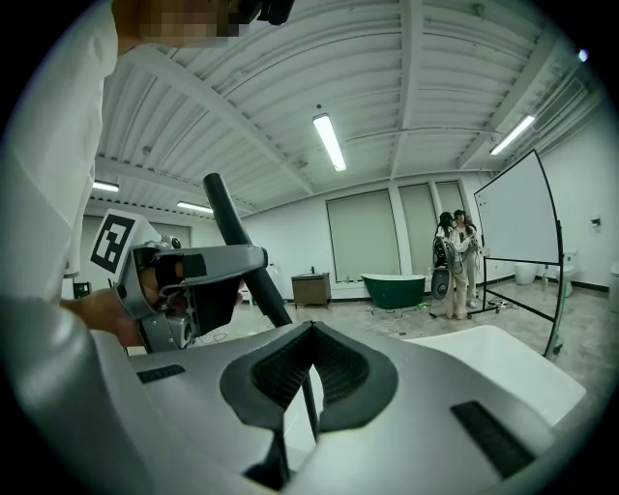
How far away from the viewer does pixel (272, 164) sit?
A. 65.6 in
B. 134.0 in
B
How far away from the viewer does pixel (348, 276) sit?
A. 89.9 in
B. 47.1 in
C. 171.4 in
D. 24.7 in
C
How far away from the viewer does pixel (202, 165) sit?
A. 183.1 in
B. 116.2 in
B
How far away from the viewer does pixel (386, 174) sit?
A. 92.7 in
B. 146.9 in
B
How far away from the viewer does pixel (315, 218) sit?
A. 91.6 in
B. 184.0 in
B
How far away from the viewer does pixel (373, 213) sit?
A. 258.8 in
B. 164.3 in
B
